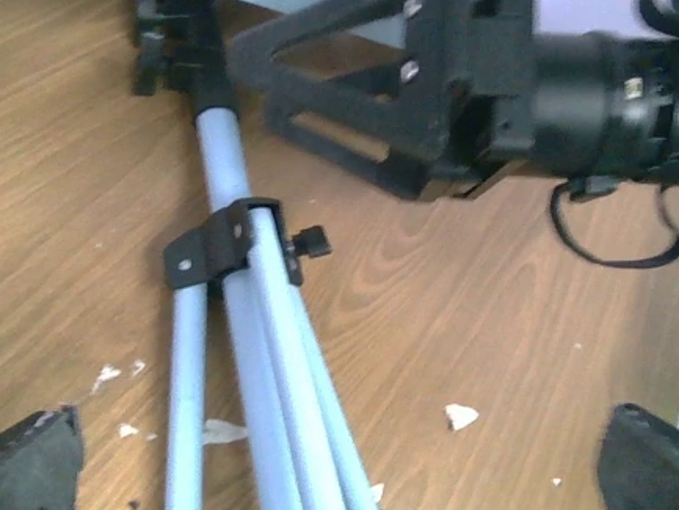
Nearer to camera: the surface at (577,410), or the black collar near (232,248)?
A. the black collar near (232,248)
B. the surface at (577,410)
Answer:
A
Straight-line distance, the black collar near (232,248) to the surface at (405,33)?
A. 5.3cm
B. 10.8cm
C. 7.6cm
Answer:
B
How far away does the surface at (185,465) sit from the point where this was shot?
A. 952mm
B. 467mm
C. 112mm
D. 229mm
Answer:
D
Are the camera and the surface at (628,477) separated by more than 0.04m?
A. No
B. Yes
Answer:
B
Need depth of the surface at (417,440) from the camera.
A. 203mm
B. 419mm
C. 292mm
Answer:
C
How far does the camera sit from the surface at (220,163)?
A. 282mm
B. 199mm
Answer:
A
